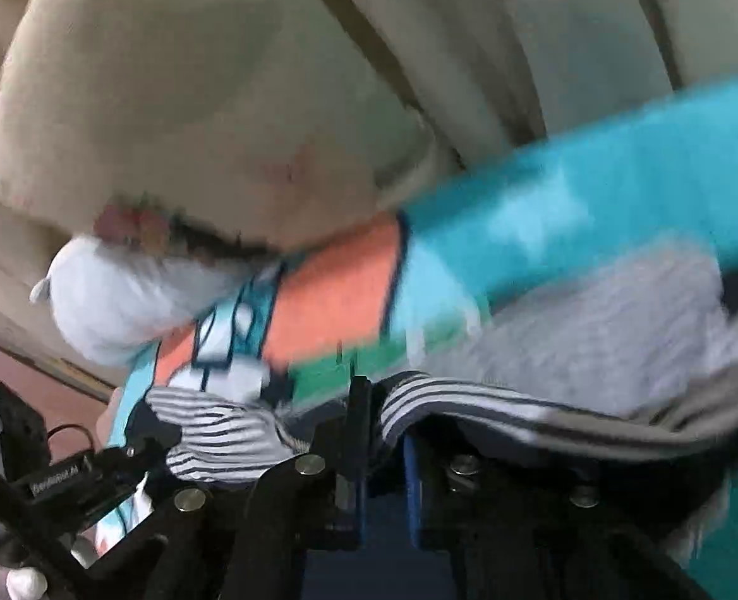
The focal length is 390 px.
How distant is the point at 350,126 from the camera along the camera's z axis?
0.648 ft

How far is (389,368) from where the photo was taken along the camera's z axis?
203 mm

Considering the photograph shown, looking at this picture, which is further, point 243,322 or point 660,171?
point 243,322

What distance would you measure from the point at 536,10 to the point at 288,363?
0.265 metres

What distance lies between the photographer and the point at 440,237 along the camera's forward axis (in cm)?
22.2

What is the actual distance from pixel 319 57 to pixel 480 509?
0.604 ft

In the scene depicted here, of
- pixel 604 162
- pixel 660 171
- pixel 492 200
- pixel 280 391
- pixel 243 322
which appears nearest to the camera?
pixel 660 171

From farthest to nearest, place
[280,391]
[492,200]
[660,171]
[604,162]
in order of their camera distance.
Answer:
[280,391], [492,200], [604,162], [660,171]

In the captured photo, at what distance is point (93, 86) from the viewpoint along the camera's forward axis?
0.406 feet

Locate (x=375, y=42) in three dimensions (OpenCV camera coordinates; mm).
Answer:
(2, -135, 173)

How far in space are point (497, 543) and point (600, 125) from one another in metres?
0.215

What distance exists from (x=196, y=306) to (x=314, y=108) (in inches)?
11.17

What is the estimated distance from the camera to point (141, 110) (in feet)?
0.475

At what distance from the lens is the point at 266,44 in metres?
0.140

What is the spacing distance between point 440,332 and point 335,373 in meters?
0.072

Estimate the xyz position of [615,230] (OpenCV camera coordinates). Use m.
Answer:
(0.114, -0.031, 0.152)

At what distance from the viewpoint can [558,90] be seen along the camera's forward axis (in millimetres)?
184

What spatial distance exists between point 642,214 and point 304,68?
17.2cm

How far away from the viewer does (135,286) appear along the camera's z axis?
0.363m

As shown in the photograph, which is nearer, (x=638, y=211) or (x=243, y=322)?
(x=638, y=211)

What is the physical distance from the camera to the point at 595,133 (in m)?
0.177

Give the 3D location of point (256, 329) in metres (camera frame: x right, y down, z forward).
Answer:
(-0.092, 0.025, 0.312)

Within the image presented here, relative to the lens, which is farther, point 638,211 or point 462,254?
point 462,254
